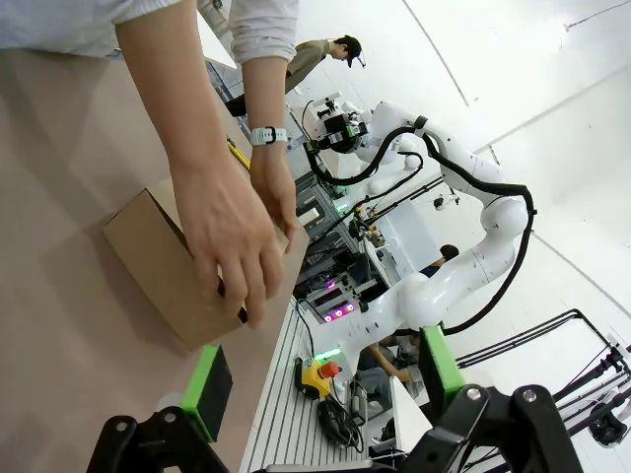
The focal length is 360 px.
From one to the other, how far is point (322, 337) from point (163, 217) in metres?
0.721

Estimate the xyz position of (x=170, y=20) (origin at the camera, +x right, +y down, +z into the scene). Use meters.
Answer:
(-0.136, -0.206, 0.267)

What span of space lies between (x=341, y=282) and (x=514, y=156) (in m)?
2.703

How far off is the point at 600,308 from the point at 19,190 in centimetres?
337.4

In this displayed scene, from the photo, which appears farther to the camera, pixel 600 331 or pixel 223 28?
pixel 223 28

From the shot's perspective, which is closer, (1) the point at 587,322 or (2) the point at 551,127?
(1) the point at 587,322

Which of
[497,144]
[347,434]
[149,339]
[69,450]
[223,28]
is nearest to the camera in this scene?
[69,450]

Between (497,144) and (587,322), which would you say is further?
(497,144)

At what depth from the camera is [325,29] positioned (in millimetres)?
3436

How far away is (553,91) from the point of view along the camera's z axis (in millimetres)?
3317

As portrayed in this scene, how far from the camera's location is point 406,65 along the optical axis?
3.523 meters

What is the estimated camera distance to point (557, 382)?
80.37 inches

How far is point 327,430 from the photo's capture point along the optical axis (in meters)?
0.831

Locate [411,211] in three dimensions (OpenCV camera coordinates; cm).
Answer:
(74.6, -24.3, 274.1)

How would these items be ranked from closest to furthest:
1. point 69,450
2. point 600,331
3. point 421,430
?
point 69,450 < point 421,430 < point 600,331

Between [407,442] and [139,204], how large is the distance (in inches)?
43.15

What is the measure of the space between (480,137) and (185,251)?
411.4 cm

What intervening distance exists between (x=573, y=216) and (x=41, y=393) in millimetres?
4558

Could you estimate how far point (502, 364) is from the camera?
2503 mm

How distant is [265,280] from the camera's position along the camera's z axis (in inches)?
14.34

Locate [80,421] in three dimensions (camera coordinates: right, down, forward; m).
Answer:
(-0.192, 0.145, 0.219)

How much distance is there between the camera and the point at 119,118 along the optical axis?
1.555ft

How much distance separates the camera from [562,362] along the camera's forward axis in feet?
7.050
